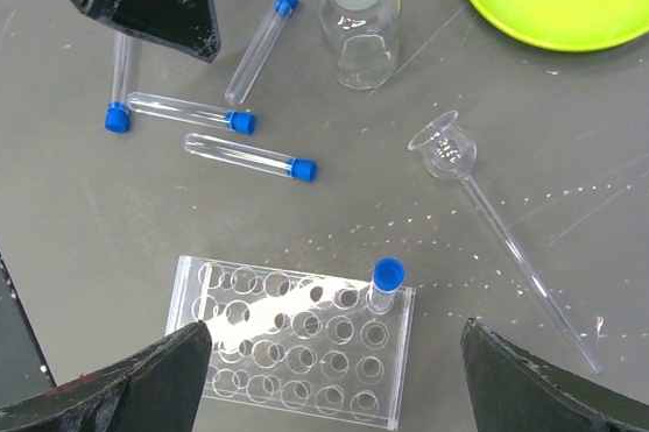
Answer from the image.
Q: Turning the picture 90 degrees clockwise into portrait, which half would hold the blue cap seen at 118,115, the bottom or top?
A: Top
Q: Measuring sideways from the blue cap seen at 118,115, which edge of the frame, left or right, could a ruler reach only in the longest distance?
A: Right
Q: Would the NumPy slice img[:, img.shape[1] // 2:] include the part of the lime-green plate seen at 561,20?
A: Yes
